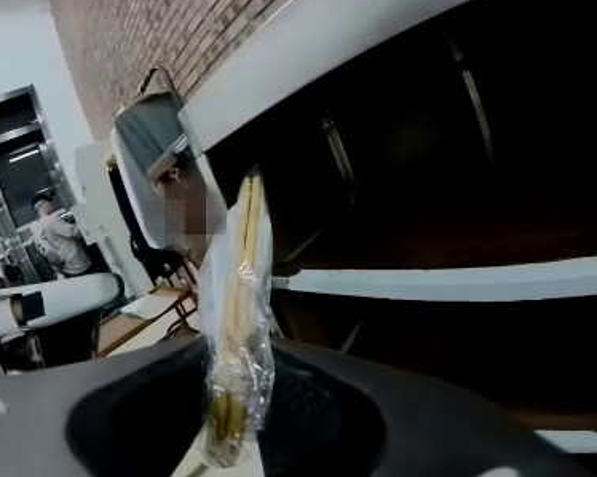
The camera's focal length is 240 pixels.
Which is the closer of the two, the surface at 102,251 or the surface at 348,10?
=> The surface at 348,10 is closer.
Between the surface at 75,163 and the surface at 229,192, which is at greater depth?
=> That would be the surface at 75,163.
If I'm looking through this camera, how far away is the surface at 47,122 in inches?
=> It's roughly 69.7 inches from the lens.
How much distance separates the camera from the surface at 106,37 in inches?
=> The surface at 106,37 sits about 43.5 inches away.
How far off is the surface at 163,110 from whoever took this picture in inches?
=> 30.4 inches, roughly.
